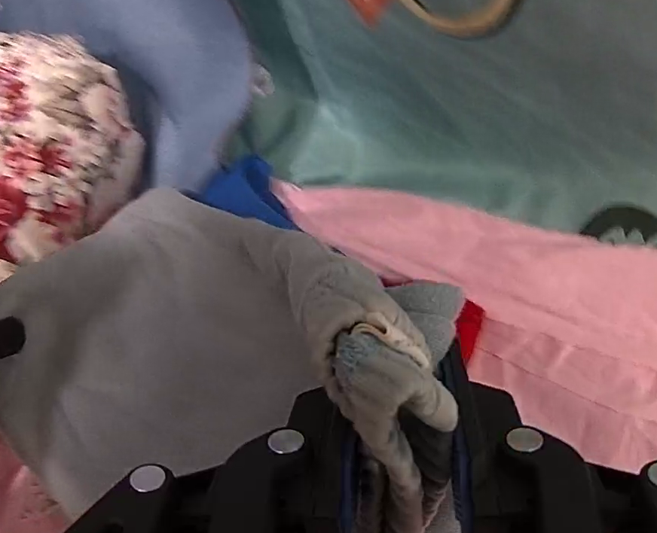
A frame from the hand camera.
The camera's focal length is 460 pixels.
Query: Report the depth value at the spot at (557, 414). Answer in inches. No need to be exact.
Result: 8 in.
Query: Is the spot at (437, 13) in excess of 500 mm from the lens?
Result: No.
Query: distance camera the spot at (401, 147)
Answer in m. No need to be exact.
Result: 0.31 m.
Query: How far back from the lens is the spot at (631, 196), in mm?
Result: 220 mm.
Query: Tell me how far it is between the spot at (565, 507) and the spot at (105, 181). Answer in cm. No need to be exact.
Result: 34 cm.
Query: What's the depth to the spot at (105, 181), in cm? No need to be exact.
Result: 31 cm.
